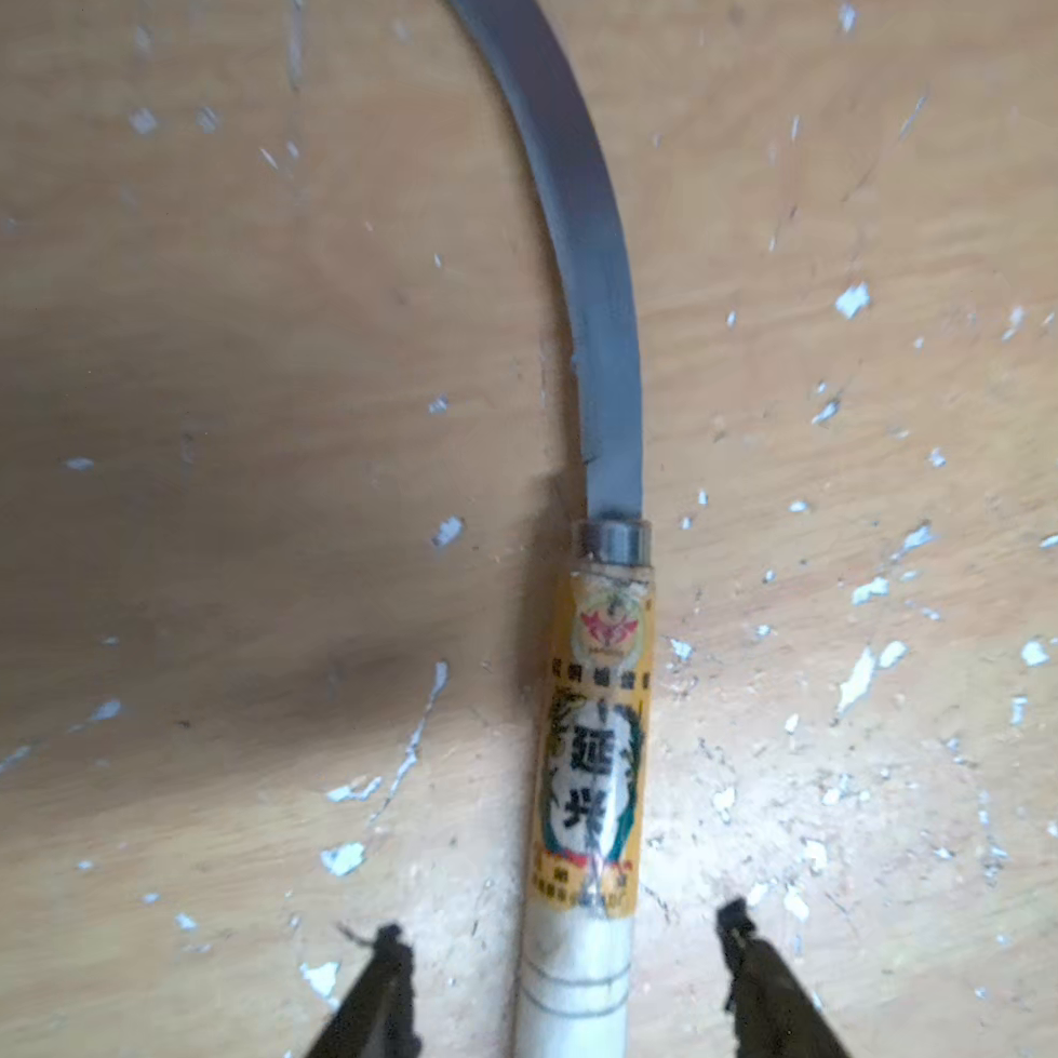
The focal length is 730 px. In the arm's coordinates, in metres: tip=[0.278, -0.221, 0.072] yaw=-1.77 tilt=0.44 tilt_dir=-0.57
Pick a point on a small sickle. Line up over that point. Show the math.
Small sickle: pixel (593, 761)
Where the gripper would land: (508, 787)
Error right in the image ≈ 0.015 m
Error up in the image ≈ 0.011 m
Image right, in the arm's axes = (cos(yaw), sin(yaw)) = (cos(-1.77), sin(-1.77)) = (-0.198, -0.980)
Image up, in the arm's axes = (-sin(yaw), cos(yaw)) = (0.980, -0.198)
Move = error right * image right + error up * image up = 0.015 * (-0.198, -0.980) + 0.011 * (0.980, -0.198) = (0.008, -0.017) m
New position = tip + move = (0.278, -0.221) + (0.008, -0.017) = (0.286, -0.238) m
Length of the move = sqrt(0.008^2 + (-0.017)^2) = 0.019 m
Already lined up (within 0.02 m)? 0.019 < 0.02, so yes
